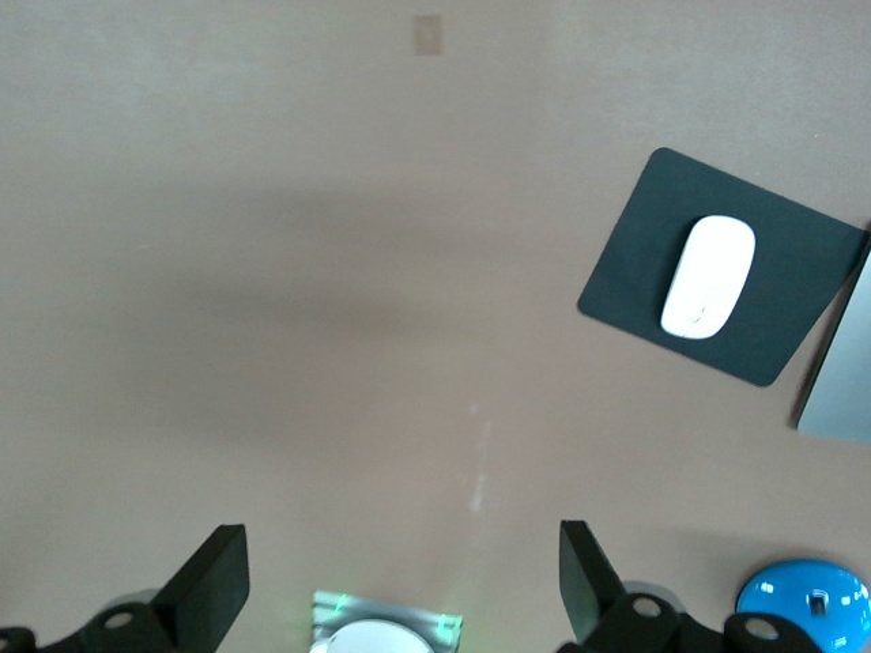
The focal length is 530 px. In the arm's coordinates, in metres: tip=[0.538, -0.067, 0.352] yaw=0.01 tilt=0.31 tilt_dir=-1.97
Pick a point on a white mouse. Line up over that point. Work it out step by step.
White mouse: at (712, 271)
Where the gripper would land: (476, 259)
Offset right in the image ≈ 0.205 m
Offset up in the image ≈ -0.002 m
Image right, in the arm's axes = (cos(yaw), sin(yaw)) = (cos(0.01), sin(0.01)) = (1.000, 0.010)
Image up, in the arm's axes = (-sin(yaw), cos(yaw)) = (-0.010, 1.000)
Move = offset right × image right + offset up × image up = 0.205 × (1.000, 0.010) + (-0.002) × (-0.010, 1.000) = (0.205, 0.000) m
Goal = tip + move = (0.538, -0.067) + (0.205, 0.000) = (0.743, -0.067) m
Distance to move = √(0.205² + 0.000²) = 0.205 m
Lined up before the move (within 0.02 m)? 0.205 ≥ 0.02, so no
